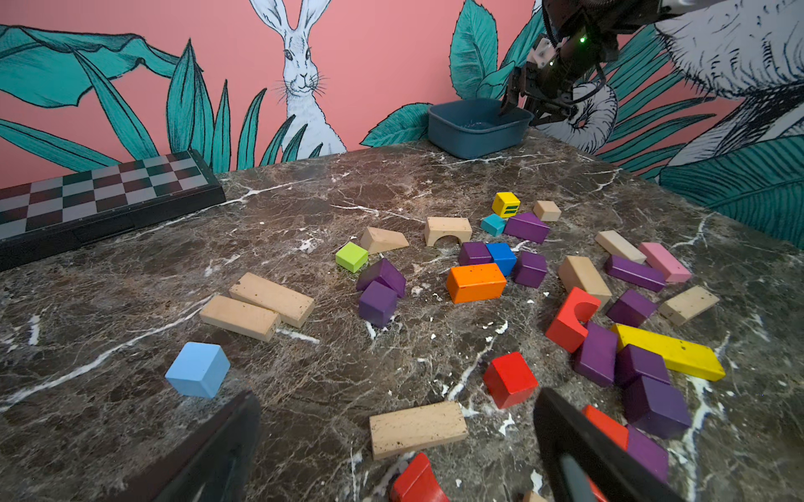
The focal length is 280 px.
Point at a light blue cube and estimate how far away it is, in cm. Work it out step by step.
Position in the image: (197, 373)
Endpoints: (177, 355), (221, 383)
Size in pixels = sqrt((221 - 177)^2 + (383 - 355)^2) = 52 px
True size ≈ 4.0 cm
Depth = focal length * true size / size in pixels = 280 * 4.0 / 52 = 21.5 cm
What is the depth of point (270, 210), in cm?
43.0
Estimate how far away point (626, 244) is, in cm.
40.4
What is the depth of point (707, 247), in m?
0.437
